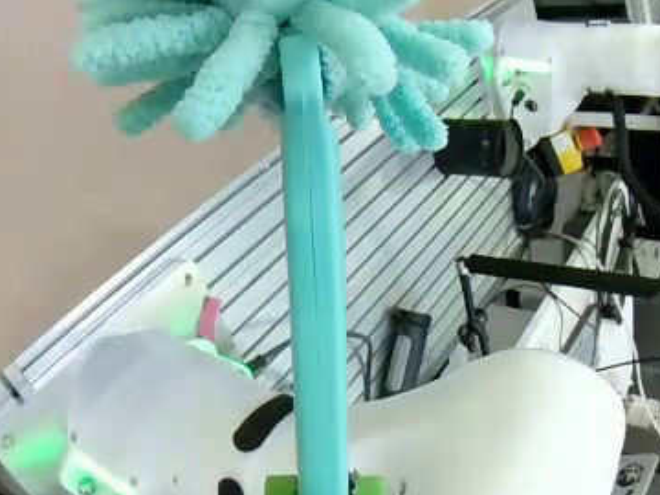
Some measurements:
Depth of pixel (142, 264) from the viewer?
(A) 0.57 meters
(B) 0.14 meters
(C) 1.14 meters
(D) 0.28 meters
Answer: (A)
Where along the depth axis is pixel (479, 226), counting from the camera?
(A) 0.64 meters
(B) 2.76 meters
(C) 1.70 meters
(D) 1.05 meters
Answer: (D)
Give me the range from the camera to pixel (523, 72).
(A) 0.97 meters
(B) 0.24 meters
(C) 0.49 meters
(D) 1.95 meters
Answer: (A)
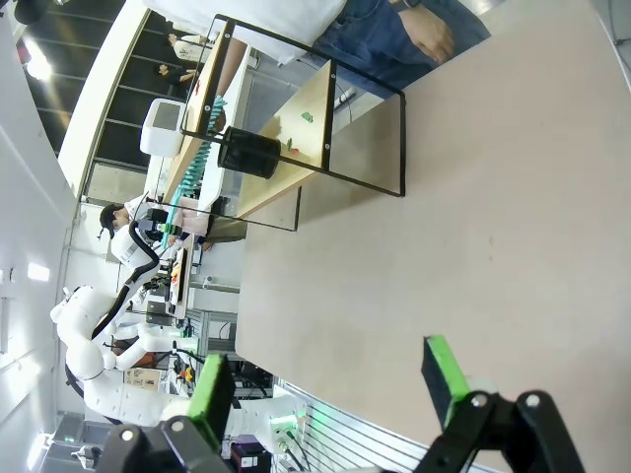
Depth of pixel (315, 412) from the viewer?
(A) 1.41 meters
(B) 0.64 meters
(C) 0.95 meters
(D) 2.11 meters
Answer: (C)
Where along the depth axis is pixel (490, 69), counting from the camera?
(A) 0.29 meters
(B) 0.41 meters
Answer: (B)
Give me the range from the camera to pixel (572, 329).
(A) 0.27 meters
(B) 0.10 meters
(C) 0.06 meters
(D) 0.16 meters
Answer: (A)
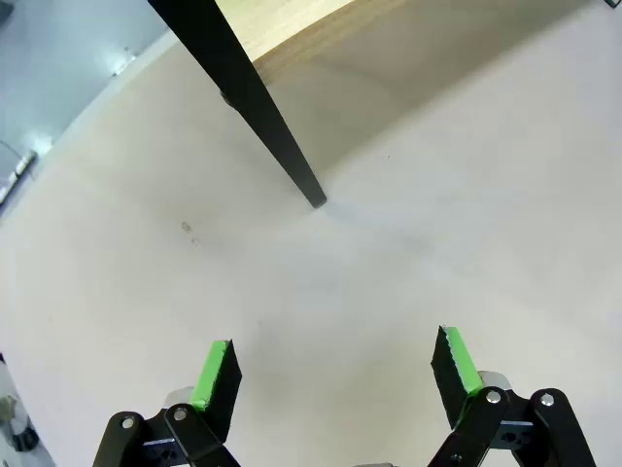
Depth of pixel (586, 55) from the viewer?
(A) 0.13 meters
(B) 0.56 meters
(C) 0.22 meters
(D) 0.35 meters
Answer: (C)
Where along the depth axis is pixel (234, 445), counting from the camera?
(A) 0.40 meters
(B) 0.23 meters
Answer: (B)
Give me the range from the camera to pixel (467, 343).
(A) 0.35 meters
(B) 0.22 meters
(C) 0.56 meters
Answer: (B)
